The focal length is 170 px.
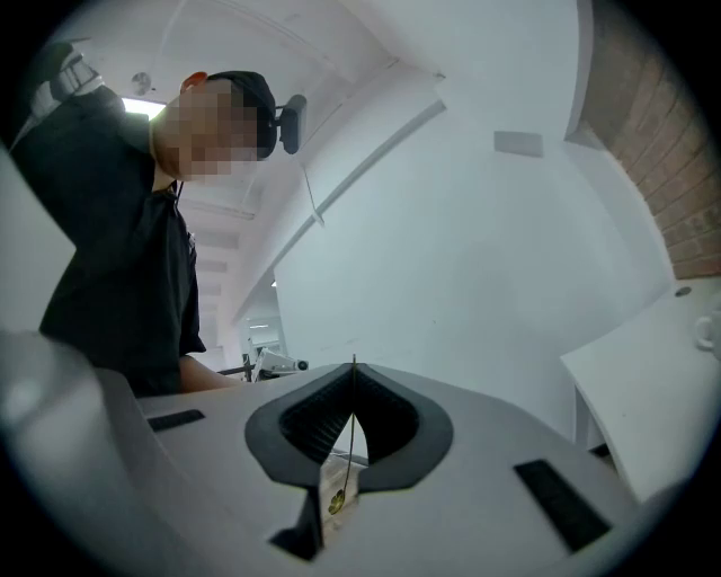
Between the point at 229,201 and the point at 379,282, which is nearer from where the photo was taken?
the point at 379,282

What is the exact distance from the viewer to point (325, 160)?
54.08 inches

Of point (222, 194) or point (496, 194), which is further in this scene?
point (222, 194)

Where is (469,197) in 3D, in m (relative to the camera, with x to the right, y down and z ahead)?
(0.531, -0.422, 0.694)

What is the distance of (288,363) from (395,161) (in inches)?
47.65

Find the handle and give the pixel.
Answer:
(353, 434)

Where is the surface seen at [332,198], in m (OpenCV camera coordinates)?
(-0.217, -0.705, 1.308)

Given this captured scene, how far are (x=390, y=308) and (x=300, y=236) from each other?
117.8 cm

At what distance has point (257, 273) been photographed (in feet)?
7.522

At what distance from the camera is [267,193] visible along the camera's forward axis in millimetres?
2264

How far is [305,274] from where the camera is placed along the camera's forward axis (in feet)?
4.935

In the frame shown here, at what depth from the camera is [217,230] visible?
284.6cm

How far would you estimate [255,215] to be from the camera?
2583 mm

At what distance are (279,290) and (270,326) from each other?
9.140ft

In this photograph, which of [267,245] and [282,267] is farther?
[267,245]

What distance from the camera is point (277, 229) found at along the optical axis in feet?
6.199

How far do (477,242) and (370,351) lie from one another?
844 mm

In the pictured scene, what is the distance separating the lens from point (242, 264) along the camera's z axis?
287.4 cm
